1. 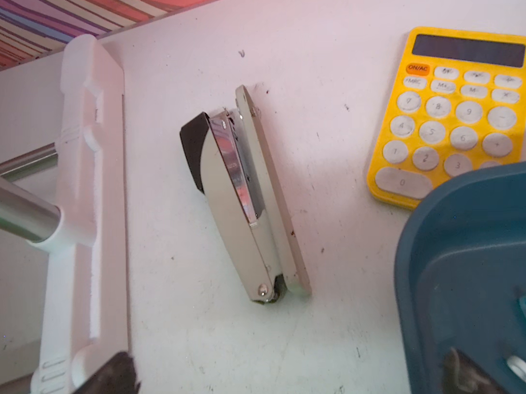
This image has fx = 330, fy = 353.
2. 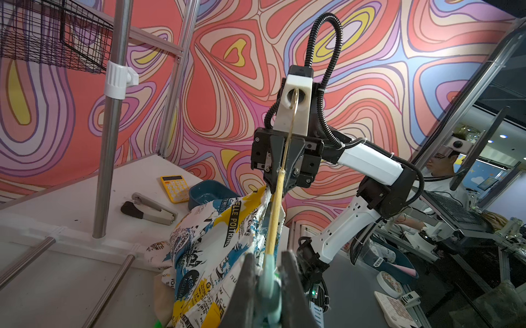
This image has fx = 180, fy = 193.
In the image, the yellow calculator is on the left.
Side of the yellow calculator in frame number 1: right.
